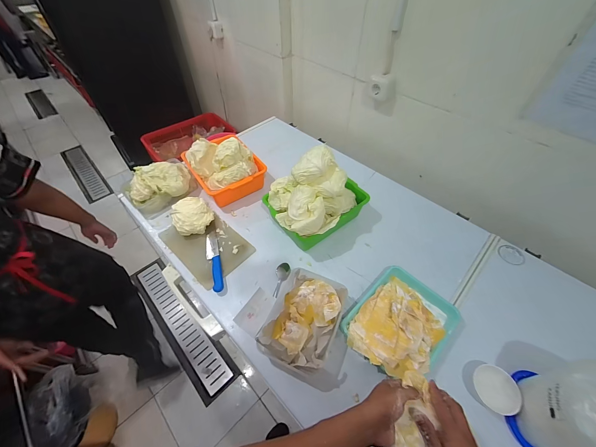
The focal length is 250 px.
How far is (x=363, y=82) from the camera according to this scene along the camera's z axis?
1.035m

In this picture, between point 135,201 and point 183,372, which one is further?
point 183,372

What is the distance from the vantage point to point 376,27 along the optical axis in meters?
0.869

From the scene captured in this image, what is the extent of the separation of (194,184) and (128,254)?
1206 millimetres

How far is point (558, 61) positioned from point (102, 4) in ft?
7.899

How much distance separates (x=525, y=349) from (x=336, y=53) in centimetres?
118.4

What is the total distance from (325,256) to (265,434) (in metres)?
1.117

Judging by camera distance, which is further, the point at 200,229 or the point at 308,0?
the point at 308,0

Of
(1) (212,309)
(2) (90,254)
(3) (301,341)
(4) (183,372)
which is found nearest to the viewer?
(3) (301,341)

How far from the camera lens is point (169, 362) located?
4.804 ft

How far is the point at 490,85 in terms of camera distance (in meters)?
0.804

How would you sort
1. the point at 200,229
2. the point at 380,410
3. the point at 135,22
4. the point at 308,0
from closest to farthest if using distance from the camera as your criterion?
the point at 380,410, the point at 200,229, the point at 308,0, the point at 135,22

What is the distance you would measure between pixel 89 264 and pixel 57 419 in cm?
62.1

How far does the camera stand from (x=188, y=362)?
149.3 cm

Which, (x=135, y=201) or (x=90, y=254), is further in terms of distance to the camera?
(x=90, y=254)

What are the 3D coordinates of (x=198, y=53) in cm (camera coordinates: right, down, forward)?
(-78.5, -133.8, 197.6)

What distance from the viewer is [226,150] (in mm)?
854

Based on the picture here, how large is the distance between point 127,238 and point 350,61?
181.6 cm

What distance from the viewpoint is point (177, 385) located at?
1.424 meters

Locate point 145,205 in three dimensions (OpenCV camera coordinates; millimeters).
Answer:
(-560, -66, 924)

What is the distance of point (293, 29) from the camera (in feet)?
3.732

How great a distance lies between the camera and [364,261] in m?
0.809

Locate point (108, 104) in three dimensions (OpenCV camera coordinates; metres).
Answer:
(-1.526, -0.956, 2.028)
